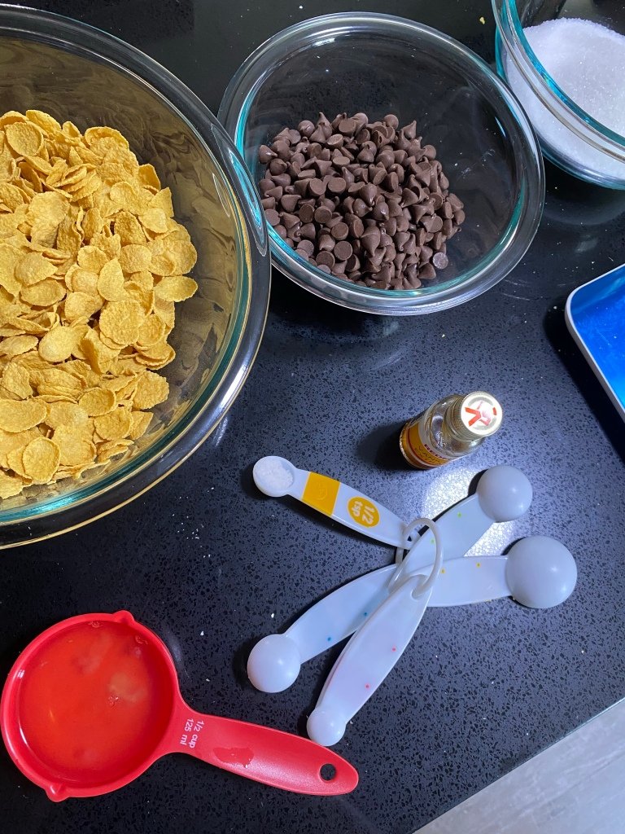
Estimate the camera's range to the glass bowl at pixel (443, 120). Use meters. The distance from the camera to the glass bowl at pixel (443, 120) comes out to 0.523 meters.
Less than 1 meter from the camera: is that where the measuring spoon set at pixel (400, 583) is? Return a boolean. true
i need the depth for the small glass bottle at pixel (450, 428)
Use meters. Looking through the camera, the small glass bottle at pixel (450, 428) is about 0.436 meters away.
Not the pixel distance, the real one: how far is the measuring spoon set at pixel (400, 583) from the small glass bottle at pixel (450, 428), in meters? The 3D distance between the measuring spoon set at pixel (400, 583) and the small glass bottle at pixel (450, 428) comes to 0.082 meters.
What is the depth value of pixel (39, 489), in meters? The distance between the lens and pixel (39, 489) is 0.419 meters.
